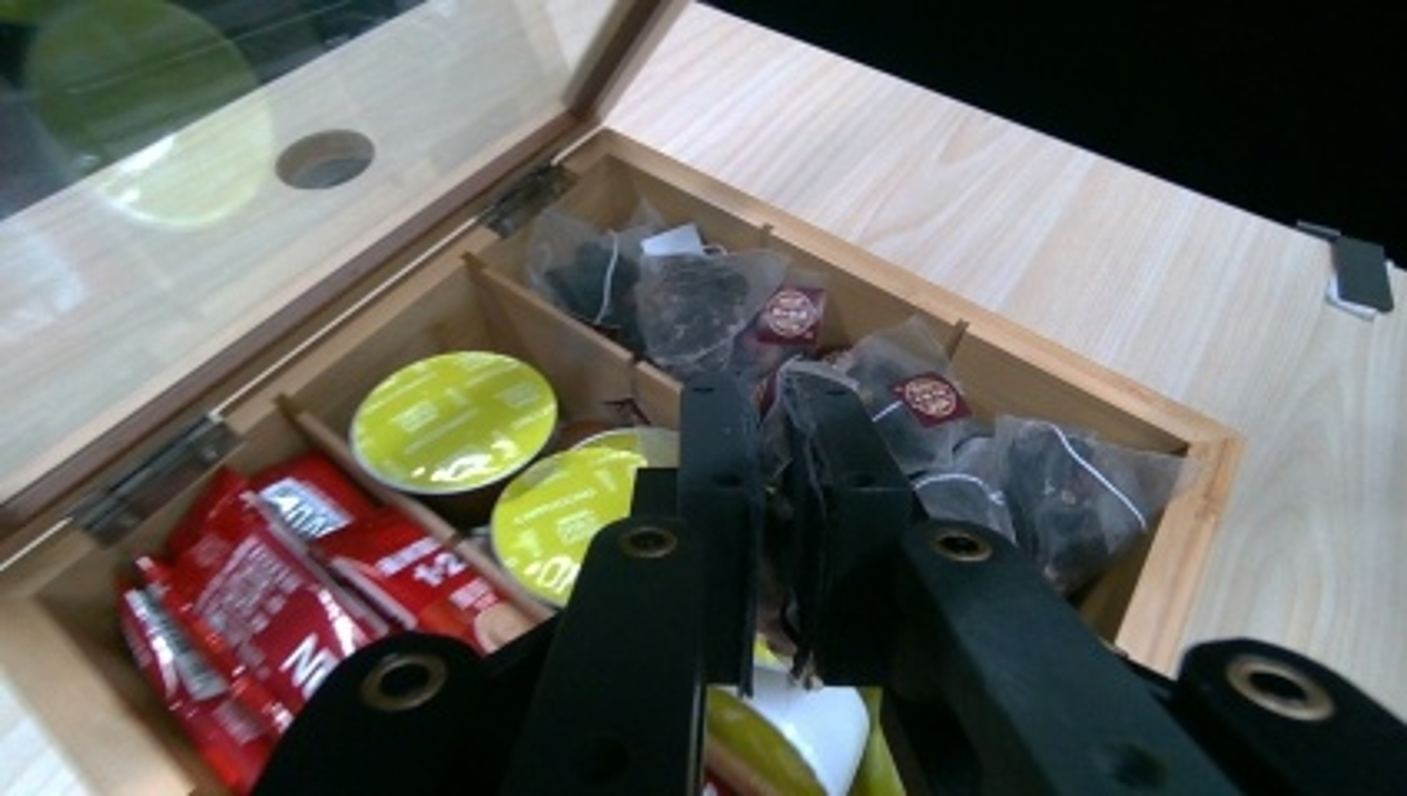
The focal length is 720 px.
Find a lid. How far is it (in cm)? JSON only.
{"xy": [456, 416], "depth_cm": 19.5}
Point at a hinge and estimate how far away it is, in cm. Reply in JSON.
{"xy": [114, 509], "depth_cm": 17.7}
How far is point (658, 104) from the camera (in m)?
0.408
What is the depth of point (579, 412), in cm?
23.9
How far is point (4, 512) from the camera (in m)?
0.166
